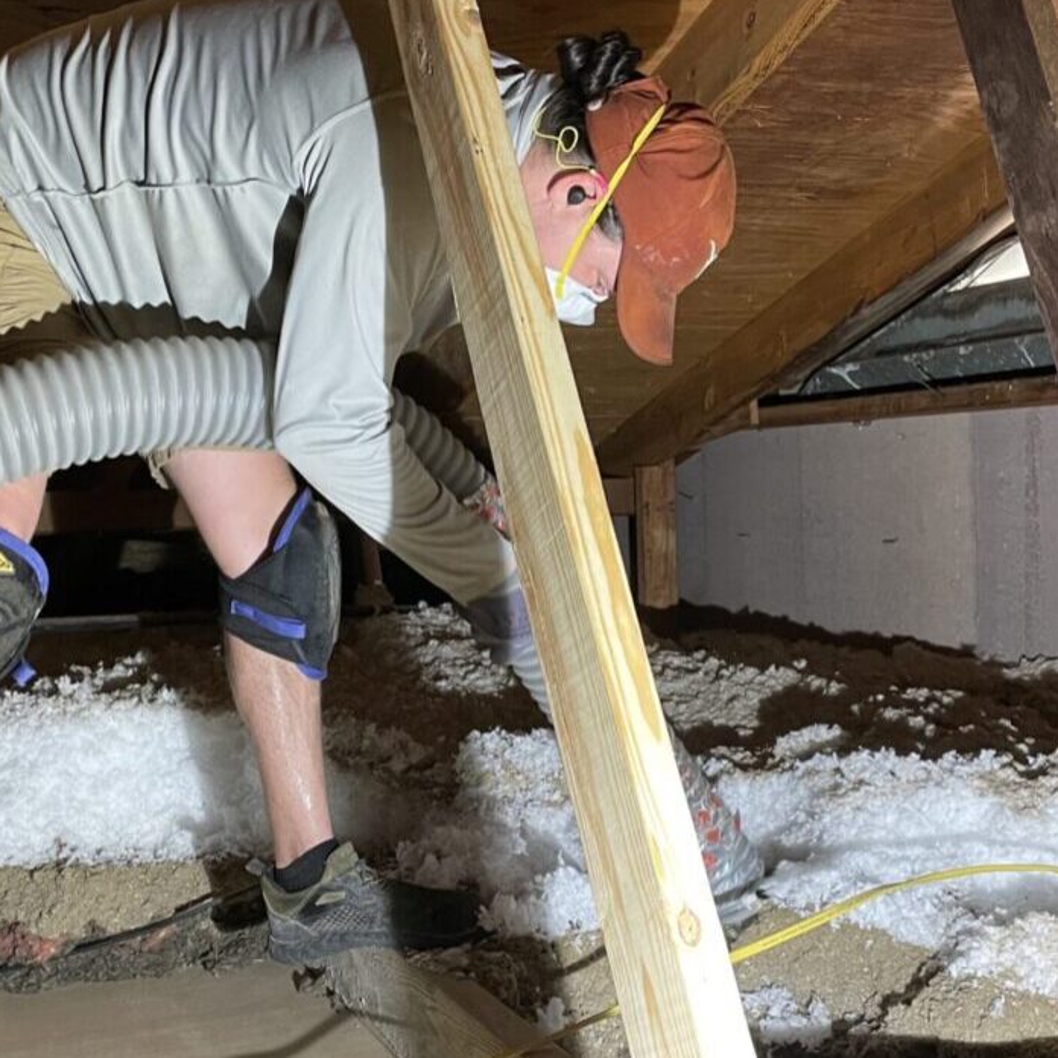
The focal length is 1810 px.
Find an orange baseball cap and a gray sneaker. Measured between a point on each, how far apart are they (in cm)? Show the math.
Orange baseball cap: pixel (660, 202), depth ~ 185.5 cm
Gray sneaker: pixel (361, 912), depth ~ 212.1 cm
Difference in the image plane ~ 84.1 cm
Depth difference = 212.1 - 185.5 = 26.6 cm
Total distance = sqrt(difference in the image plane**2 + depth difference**2) = sqrt(84.1**2 + 26.6**2) = 88.2 cm
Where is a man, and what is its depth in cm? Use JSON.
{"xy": [309, 266], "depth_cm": 175.6}
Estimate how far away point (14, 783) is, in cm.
250.8
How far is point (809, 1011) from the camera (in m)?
1.984
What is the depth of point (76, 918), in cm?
229.0
